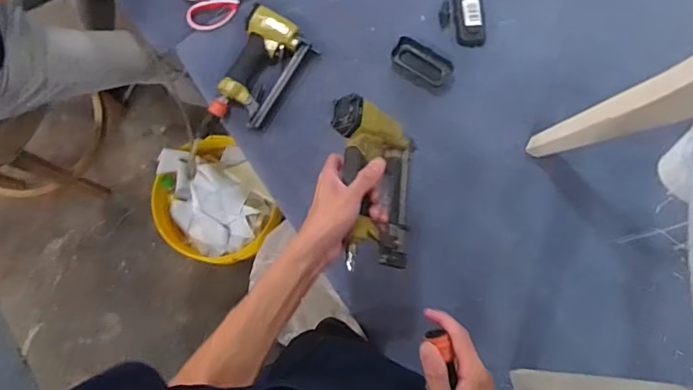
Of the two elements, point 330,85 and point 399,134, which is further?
point 330,85

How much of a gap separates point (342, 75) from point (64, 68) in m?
0.65

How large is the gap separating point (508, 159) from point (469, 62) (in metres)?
0.20

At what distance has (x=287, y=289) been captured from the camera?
0.53m

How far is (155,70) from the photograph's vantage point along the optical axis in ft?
3.85

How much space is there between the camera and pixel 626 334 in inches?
30.91

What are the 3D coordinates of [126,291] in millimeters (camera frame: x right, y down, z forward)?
(-747, 326, 1676)

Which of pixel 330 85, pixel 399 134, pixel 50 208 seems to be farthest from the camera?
pixel 50 208

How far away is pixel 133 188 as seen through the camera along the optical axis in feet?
5.54

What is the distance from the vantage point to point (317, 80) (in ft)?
2.91

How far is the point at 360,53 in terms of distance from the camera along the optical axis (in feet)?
2.94

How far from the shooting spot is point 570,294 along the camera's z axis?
0.82m

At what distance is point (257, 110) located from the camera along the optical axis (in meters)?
0.87

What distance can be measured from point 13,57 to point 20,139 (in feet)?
0.75

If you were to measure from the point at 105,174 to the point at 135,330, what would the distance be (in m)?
0.56

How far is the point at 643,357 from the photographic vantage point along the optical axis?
30.26 inches

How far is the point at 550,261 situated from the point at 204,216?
865 millimetres

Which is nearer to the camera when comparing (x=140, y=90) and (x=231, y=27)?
(x=231, y=27)

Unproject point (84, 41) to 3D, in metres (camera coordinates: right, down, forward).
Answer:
(-0.594, -0.348, 1.120)

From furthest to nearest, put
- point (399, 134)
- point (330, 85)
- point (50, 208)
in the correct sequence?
point (50, 208)
point (330, 85)
point (399, 134)

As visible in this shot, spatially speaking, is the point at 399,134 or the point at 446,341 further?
the point at 399,134

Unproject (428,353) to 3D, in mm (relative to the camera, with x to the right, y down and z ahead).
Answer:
(83, 160, 501)

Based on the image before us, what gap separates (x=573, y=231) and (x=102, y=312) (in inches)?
59.30
